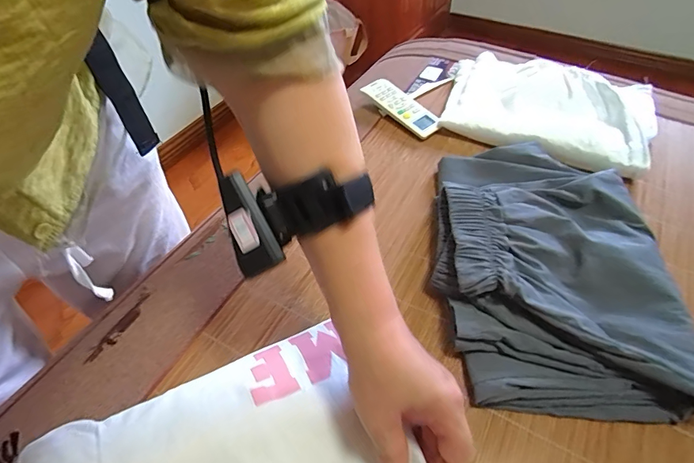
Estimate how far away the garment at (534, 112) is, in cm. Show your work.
Edge pixels: (452, 85), (654, 137)
True size ≈ 29.4 cm
Apparent size = √((654 − 452)² + (137 − 85)²) = 209 px
Focal length ≈ 410 px
Depth = focal length × true size / apparent size = 410 × 29.4 / 209 = 57.7 cm
